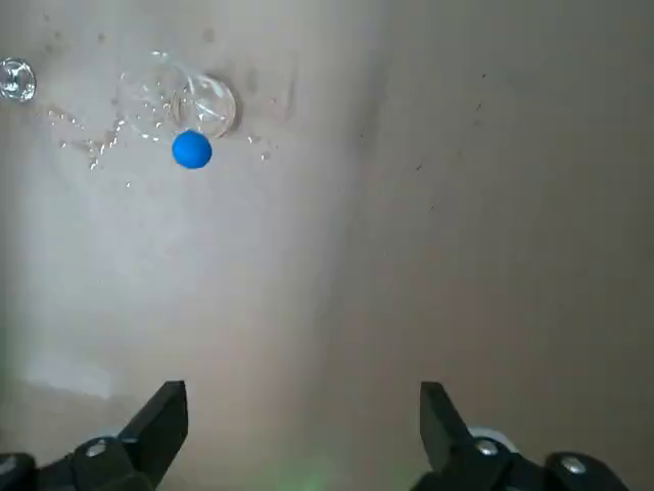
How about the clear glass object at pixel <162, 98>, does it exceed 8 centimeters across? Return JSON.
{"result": true}

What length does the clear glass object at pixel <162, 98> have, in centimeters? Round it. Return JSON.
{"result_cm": 17}

